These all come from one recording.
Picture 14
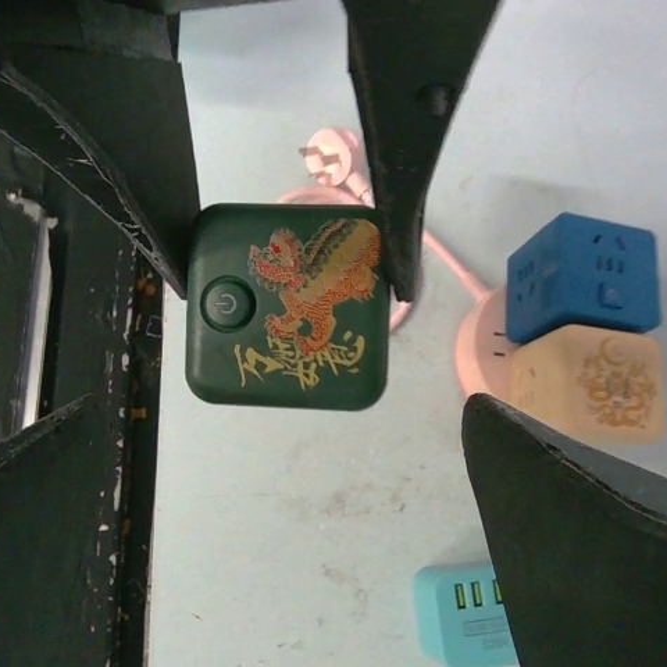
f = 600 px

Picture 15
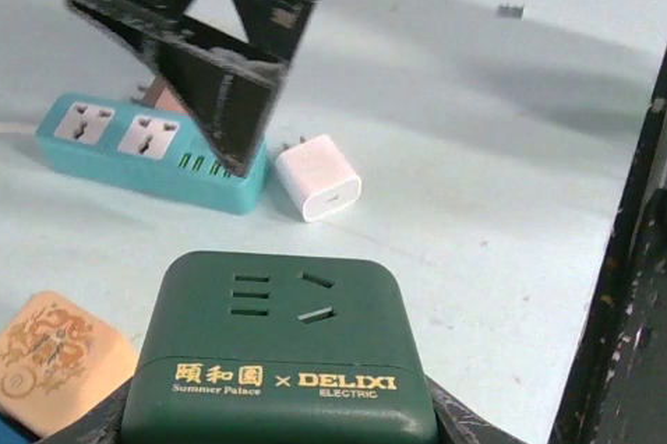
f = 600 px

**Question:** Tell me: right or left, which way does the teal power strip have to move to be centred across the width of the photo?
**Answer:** right

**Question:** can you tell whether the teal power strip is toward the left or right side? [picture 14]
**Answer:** right

